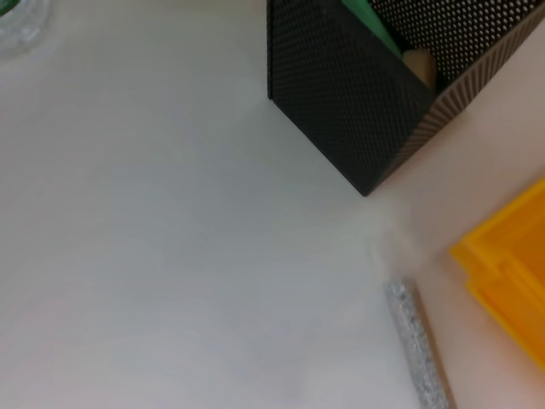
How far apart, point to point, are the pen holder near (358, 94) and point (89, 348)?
Roughly 15.7 cm in a straight line.
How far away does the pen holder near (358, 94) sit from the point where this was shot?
About 17.9 cm from the camera.
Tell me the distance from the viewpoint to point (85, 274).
23.6 cm or so.
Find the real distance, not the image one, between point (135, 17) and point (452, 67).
Close to 16.2 cm.
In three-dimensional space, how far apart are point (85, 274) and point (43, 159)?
About 6.1 cm, straight-line.
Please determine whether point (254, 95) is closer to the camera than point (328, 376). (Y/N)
N.
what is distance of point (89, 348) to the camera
It's about 22.8 cm away.
